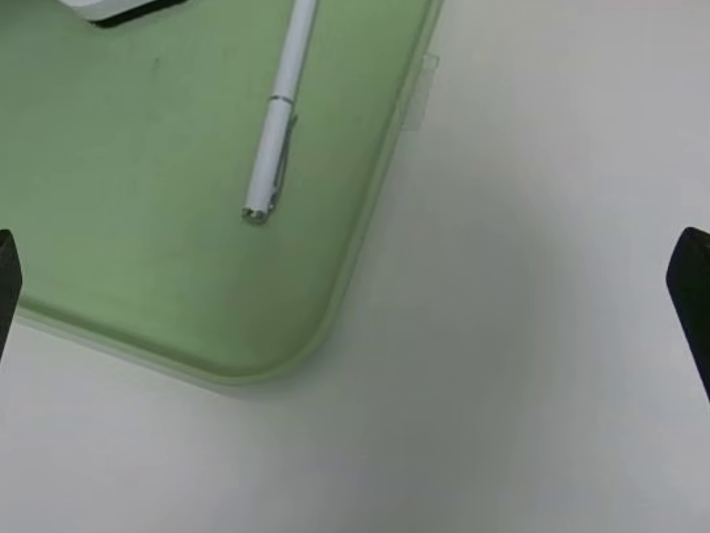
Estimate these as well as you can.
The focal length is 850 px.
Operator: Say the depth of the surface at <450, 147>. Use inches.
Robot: 12.2
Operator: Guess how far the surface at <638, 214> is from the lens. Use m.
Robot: 0.291
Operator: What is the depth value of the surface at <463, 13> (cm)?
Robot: 32.3
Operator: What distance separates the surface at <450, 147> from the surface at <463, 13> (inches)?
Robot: 2.1
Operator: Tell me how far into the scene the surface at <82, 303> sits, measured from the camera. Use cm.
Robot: 32.0
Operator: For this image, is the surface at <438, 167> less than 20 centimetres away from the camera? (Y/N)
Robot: N
